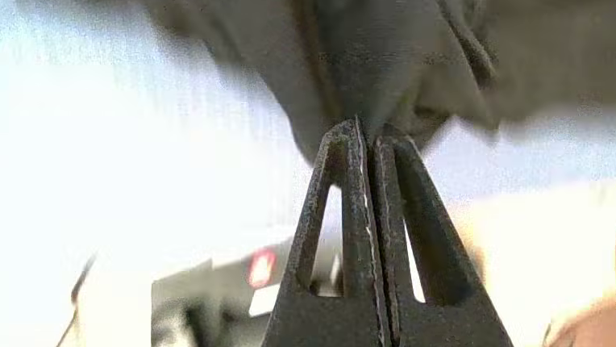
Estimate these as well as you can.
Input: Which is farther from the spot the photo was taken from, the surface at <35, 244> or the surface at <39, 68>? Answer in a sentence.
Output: Out of the surface at <35, 244> and the surface at <39, 68>, the one further from the camera is the surface at <35, 244>.
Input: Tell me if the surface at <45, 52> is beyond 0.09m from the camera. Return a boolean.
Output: true
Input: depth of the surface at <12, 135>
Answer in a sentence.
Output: Along the camera's viewing axis, the surface at <12, 135> is 0.239m out.
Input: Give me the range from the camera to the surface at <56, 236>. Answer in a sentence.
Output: Relative to the camera, the surface at <56, 236> sits at a depth of 0.270m.
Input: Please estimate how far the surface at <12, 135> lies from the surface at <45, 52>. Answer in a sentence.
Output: From the surface at <12, 135> to the surface at <45, 52> it is 0.044m.
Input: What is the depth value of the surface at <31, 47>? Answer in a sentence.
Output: Measured from the camera, the surface at <31, 47> is 0.220m away.
